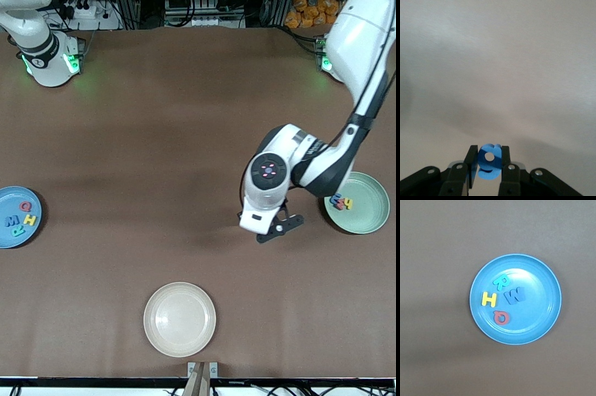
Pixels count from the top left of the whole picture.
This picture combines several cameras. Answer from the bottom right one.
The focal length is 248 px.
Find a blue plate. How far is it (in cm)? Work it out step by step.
Location: (537, 314)
Edges: (482, 332), (547, 267)
Size in pixels = √((547 - 482)² + (332 - 267)²) = 92 px
True size ≈ 19.7 cm
Distance from the camera = focal length · true size / size in pixels = 248 · 19.7 / 92 = 53.1 cm
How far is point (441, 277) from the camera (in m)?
0.541
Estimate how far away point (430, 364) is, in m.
0.596
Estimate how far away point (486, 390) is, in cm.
61.4
